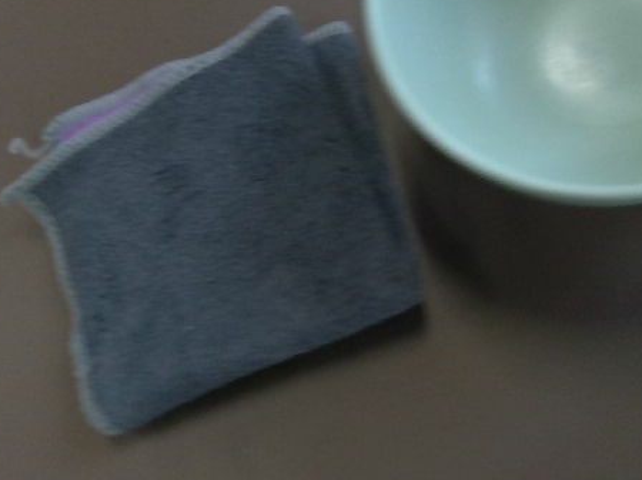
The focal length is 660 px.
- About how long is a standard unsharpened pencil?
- About 19 cm
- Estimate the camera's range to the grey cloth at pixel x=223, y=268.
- 0.236 metres or so.
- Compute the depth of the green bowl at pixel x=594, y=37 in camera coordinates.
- That's 0.211 metres.
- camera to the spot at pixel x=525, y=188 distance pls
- The depth is 0.167 metres.
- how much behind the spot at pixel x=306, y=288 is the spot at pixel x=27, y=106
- 0.077 metres behind.
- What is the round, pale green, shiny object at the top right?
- A bowl
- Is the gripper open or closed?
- Can't tell, no gripper is visible
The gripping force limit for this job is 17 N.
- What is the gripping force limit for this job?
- 17 N
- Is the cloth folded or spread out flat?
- The cloth is folded.
